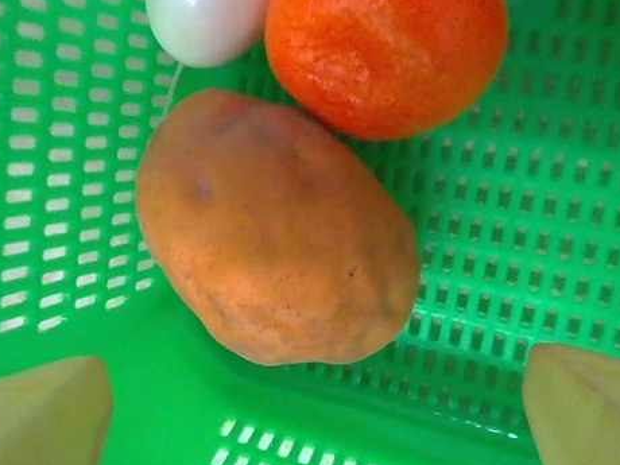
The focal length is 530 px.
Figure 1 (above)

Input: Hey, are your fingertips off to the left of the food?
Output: Yes.
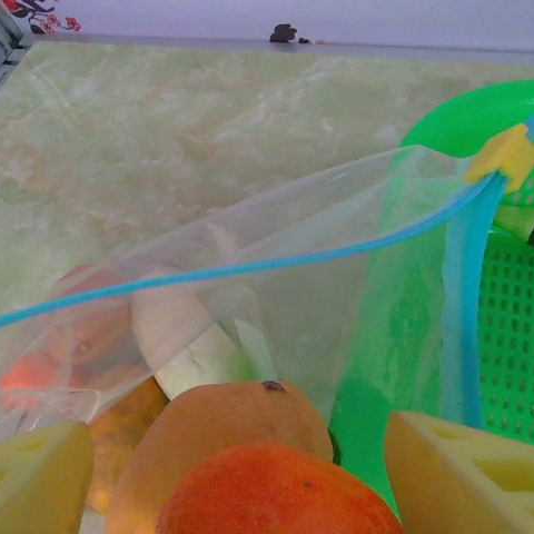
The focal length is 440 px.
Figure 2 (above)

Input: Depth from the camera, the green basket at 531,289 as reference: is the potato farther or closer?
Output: Closer.
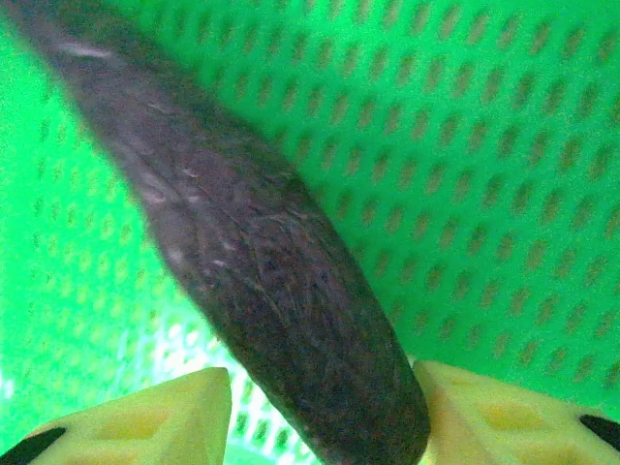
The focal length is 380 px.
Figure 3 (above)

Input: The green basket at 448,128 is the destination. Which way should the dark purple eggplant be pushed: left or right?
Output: Right.
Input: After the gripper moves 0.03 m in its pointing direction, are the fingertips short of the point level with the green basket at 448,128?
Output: No.
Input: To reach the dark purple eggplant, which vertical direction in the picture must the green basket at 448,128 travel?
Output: Down.
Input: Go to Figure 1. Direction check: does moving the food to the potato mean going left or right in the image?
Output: Left.
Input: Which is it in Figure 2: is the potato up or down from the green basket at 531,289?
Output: Down.
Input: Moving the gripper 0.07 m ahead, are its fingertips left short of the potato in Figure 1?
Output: No.
